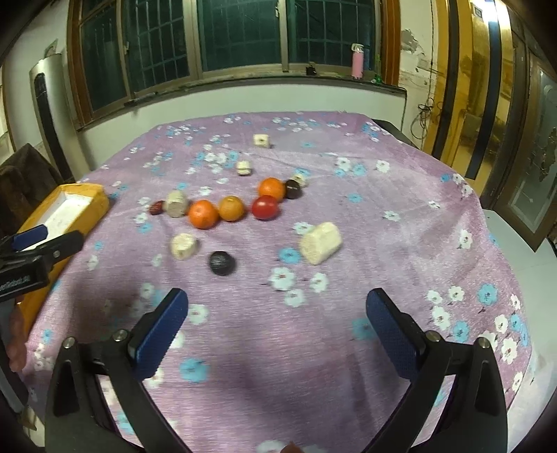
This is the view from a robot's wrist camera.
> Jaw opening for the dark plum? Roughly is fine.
Approximately 3 cm.
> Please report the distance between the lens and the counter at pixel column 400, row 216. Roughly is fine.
Approximately 23 cm.
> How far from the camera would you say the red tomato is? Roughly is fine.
Approximately 24 cm.
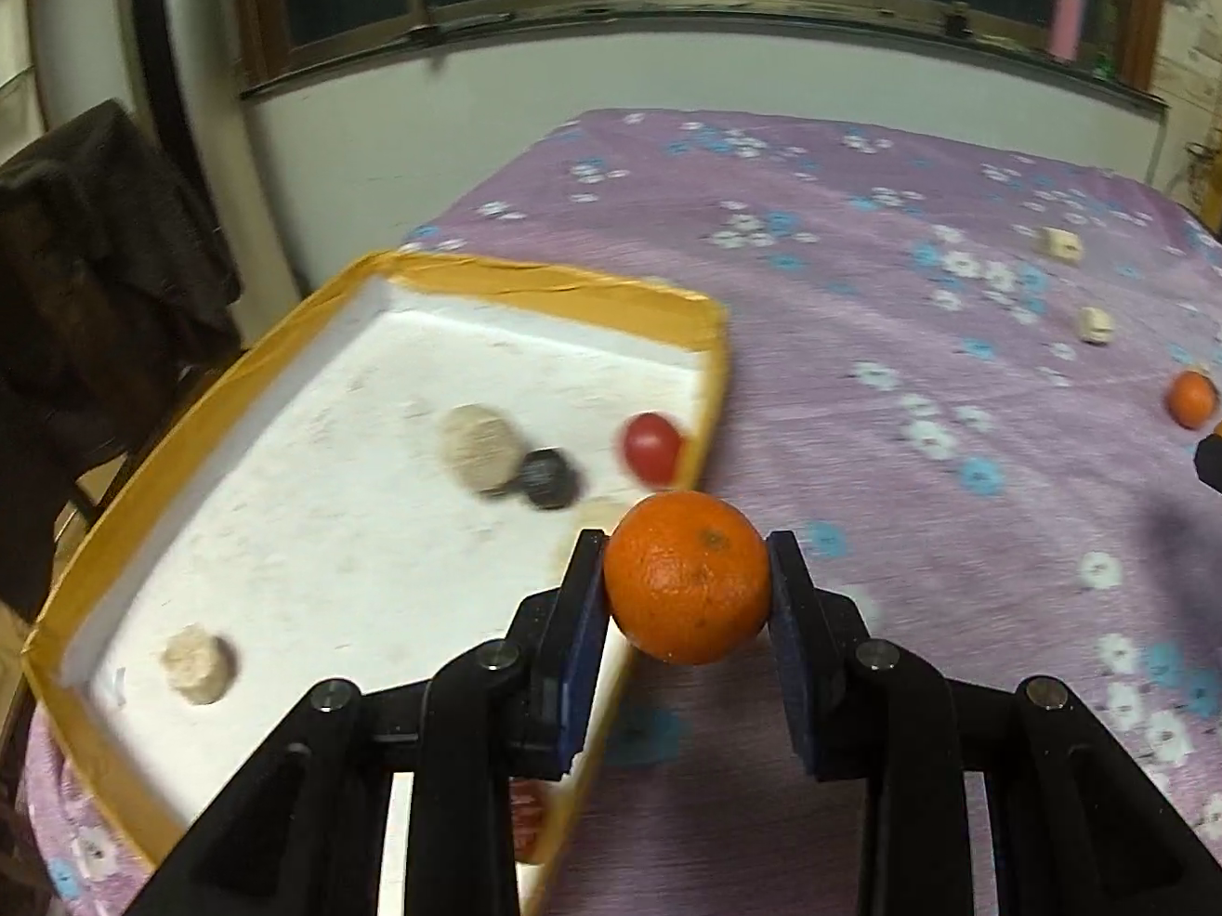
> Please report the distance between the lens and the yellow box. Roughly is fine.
Approximately 28 cm.
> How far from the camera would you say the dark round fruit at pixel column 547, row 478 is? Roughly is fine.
Approximately 21 cm.
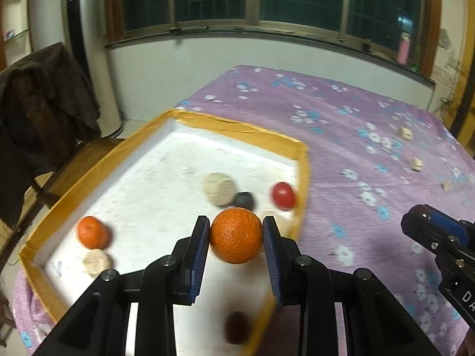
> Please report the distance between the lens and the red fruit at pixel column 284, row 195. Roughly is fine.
Approximately 21 cm.
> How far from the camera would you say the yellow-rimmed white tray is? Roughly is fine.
Approximately 28 cm.
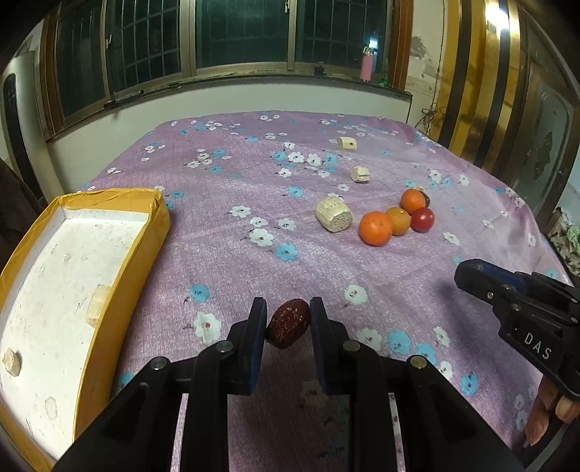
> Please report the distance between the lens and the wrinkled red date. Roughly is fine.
Approximately 10 cm.
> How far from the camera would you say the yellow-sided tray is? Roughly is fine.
Approximately 16 cm.
